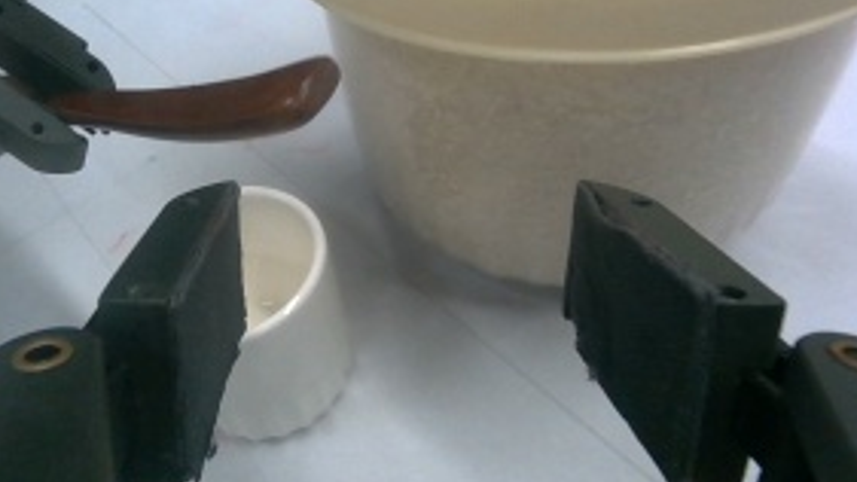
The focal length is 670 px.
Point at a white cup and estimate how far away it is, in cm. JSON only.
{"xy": [291, 370], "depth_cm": 20.5}
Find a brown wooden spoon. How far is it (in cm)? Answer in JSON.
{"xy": [211, 117], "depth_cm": 15.4}
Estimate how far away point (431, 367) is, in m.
0.245
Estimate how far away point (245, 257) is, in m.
0.248
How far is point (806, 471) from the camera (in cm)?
6.3
